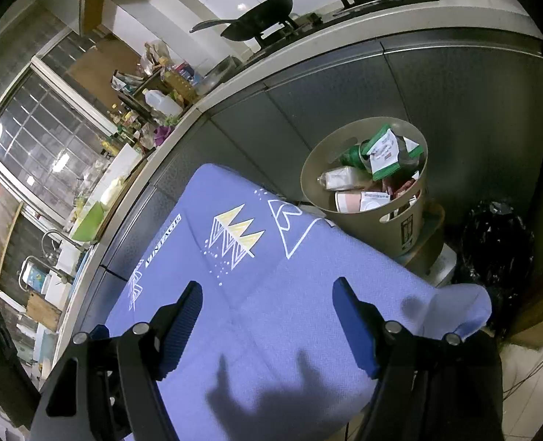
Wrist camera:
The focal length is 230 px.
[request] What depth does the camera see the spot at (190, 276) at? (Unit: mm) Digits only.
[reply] 365
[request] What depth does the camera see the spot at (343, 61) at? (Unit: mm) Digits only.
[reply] 384
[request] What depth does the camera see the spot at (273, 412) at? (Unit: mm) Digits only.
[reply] 166
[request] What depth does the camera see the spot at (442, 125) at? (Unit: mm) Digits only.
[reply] 358
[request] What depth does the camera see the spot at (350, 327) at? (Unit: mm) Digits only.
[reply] 88
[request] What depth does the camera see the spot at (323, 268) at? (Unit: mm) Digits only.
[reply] 226
